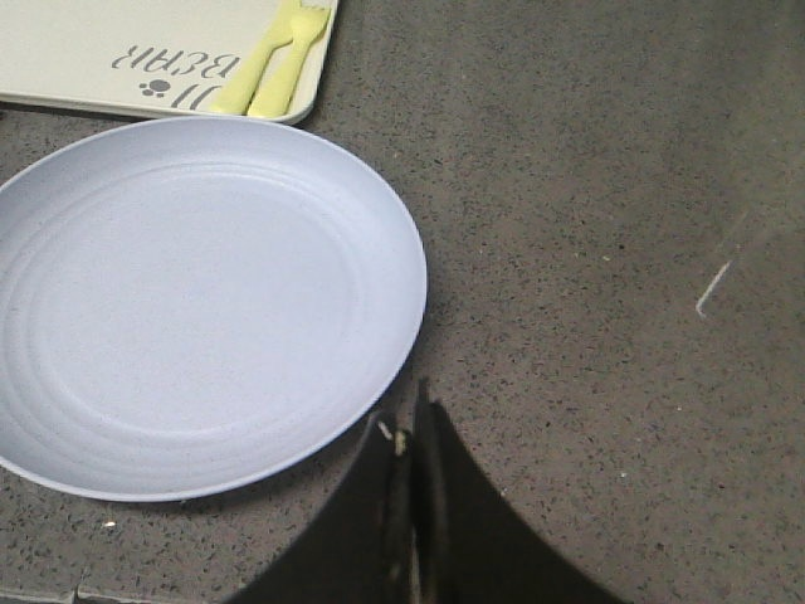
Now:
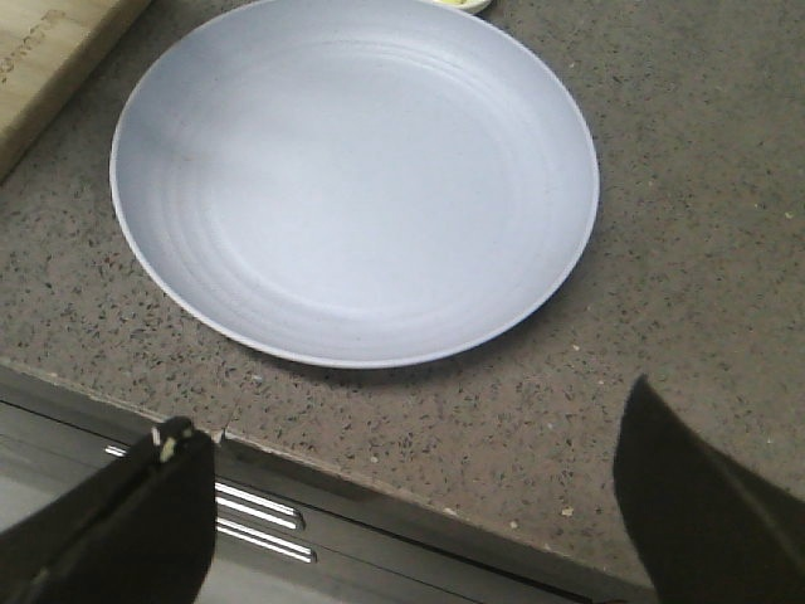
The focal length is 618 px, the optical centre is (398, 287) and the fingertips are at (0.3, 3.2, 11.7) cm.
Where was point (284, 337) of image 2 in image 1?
[131, 477]
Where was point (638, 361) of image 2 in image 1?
[493, 422]
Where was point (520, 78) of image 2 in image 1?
[343, 176]
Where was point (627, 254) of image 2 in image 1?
[469, 321]
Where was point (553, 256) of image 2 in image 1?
[395, 338]
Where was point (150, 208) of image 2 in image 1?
out of view
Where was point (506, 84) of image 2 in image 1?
[332, 184]
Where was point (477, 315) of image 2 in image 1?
[331, 410]
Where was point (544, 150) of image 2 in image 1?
[376, 238]
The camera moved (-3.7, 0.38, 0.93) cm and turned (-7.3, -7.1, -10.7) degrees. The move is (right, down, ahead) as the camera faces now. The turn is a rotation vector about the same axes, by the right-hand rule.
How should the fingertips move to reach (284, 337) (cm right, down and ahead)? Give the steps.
In image 1: (131, 477)
Lens distortion: small
With the camera's turn undone = (131, 477) rotated by (7.3, 7.1, 10.7) degrees = (202, 346)
Shift in x = 202 − 284 = -82 px
Pixels from centre = 202 − 398 = -196 px
Depth = (focal length × move right − pixels from centre × move ahead) ÷ shift = (618 × (-3.7) − (-196) × 0.93) ÷ (-82) = (-2286.6 − (-182.28)) ÷ (-82) = -2104.32 ÷ (-82) = 25.7 cm
Right of the camera = (x − centre x) × depth ÷ focal length = (284 − 398) × 25.7 ÷ 618 = -4.7 cm
Down from the camera = (y − centre y) × depth ÷ focal length = (337 − 287) × 25.7 ÷ 618 = 2.1 cm
Offset = (right, down, depth) − fingertips = (-4.7, 2.1, 25.7) − (0.3, 3.2, 11.7) = (-5.0, -1.1, 14.0) cm
Between the fingers? no
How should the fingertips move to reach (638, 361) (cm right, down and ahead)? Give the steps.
In image 1: (493, 422)
Lens distortion: small
With the camera's turn undone = (493, 422) rotated by (7.3, 7.1, 10.7) degrees = (550, 366)
Shift in x = 550 − 638 = -88 px
Pixels from centre = 550 − 398 = 152 px
Depth = (focal length × move right − pixels from centre × move ahead) ÷ shift = (618 × (-3.7) − 152 × 0.93) ÷ (-88) = (-2286.6 − 141.36) ÷ (-88) = -2427.96 ÷ (-88) = 27.6 cm
Right of the camera = (x − centre x) × depth ÷ focal length = (638 − 398) × 27.6 ÷ 618 = 10.7 cm
Down from the camera = (y − centre y) × depth ÷ focal length = (361 − 287) × 27.6 ÷ 618 = 3.3 cm
Offset = (right, down, depth) − fingertips = (10.7, 3.3, 27.6) − (0.3, 3.2, 11.7) = (10.4, 0.1, 15.9) cm
Between the fingers? no
